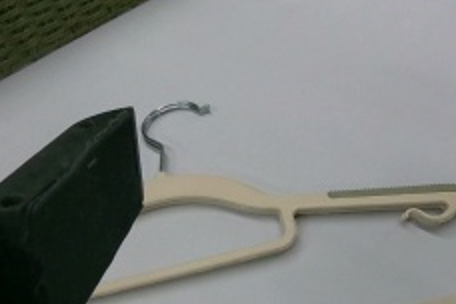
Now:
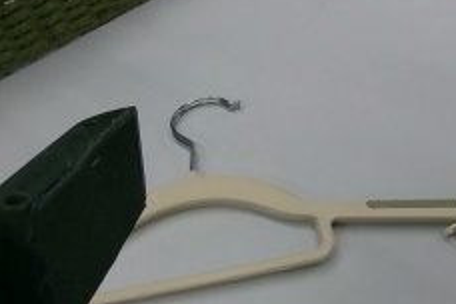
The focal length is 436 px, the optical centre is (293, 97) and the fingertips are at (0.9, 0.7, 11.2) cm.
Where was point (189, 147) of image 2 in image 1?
[158, 150]
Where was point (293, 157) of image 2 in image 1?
[259, 155]
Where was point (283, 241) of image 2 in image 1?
[247, 233]
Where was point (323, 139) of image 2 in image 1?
[288, 137]
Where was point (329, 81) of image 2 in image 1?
[295, 83]
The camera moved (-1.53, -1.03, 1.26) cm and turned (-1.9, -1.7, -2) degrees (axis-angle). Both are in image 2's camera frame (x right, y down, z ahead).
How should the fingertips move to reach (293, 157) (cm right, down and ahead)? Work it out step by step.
In image 1: (259, 155)
Lens distortion: small
Without the rotation = (259, 155) rotated by (1.9, 1.7, 2) degrees = (270, 139)
Disparity in x = 270 − 293 = -23 px
Pixels from centre = 270 − 293 = -23 px
Depth = (focal length × move right − pixels from centre × move ahead) / disparity = (436 × (-1.53) − (-23) × 1.26) / (-23) = (-667.08 − (-28.98)) / (-23) = -638.1 / (-23) = 27.7 cm
Right of the camera = (x − centre x) × depth / focal length = (293 − 293) × 27.7 / 436 = 0.0 cm
Down from the camera = (y − centre y) × depth / focal length = (157 − 97) × 27.7 / 436 = 3.8 cm
From the fingertips = (right, down, depth) − fingertips = (0.0, 3.8, 27.7) − (0.9, 0.7, 11.2) = (-0.9, 3.1, 16.5) cm
Would closing now pinch that exact spot? no
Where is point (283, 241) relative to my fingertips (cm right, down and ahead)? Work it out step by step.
In image 1: (247, 233)
Lens distortion: small
Without the rotation = (247, 233) rotated by (1.9, 1.7, 2) degrees = (256, 215)
Disparity in x = 256 − 283 = -27 px
Pixels from centre = 256 − 293 = -37 px
Depth = (focal length × move right − pixels from centre × move ahead) / disparity = (436 × (-1.53) − (-37) × 1.26) / (-27) = (-667.08 − (-46.62)) / (-27) = -620.46 / (-27) = 23.0 cm
Right of the camera = (x − centre x) × depth / focal length = (283 − 293) × 23.0 / 436 = -0.5 cm
Down from the camera = (y − centre y) × depth / focal length = (241 − 97) × 23.0 / 436 = 7.6 cm
From the fingertips = (right, down, depth) − fingertips = (-0.5, 7.6, 23.0) − (0.9, 0.7, 11.2) = (-1.4, 6.9, 11.8) cm
Would closing now pinch that exact spot? no
